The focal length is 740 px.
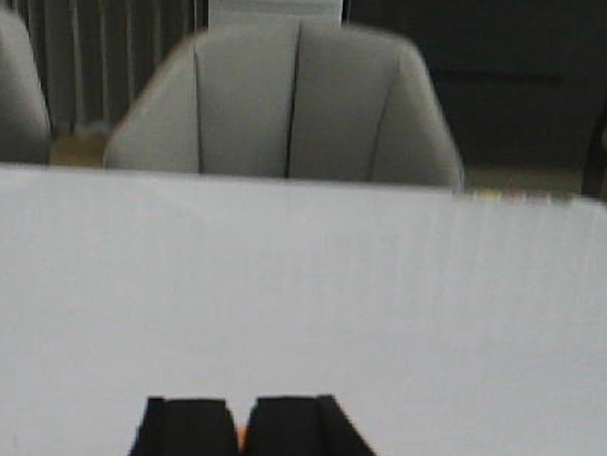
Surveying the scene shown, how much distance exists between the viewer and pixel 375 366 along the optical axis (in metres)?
0.527

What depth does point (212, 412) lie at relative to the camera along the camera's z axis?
0.374ft

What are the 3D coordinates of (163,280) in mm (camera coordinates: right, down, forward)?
(-121, 45, 633)

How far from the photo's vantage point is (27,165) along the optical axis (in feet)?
3.563

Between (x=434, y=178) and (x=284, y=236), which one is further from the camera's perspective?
(x=434, y=178)

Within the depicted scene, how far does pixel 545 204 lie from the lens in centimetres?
89.1

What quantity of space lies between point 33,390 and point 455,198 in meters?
0.571

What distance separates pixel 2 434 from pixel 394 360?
26.9 centimetres

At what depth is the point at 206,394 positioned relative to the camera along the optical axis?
0.476 m

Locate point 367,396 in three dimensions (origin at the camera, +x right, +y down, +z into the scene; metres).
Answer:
(0.042, 0.110, 0.489)

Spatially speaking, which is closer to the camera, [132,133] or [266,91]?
[132,133]

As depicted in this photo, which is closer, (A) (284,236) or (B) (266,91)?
(A) (284,236)

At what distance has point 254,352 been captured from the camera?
0.532 m

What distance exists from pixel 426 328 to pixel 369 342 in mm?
54

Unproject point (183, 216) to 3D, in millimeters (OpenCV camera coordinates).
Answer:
(-127, -12, 777)

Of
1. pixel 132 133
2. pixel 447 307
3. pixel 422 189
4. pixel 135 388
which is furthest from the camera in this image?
pixel 132 133

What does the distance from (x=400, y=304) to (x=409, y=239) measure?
0.491 feet

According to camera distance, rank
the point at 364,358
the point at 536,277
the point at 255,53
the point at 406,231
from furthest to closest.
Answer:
the point at 255,53, the point at 406,231, the point at 536,277, the point at 364,358

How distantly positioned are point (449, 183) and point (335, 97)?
0.216 meters

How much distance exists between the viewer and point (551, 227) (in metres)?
0.821

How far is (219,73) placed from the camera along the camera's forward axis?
1064 millimetres

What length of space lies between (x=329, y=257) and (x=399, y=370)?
0.657ft

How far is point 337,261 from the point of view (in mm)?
695
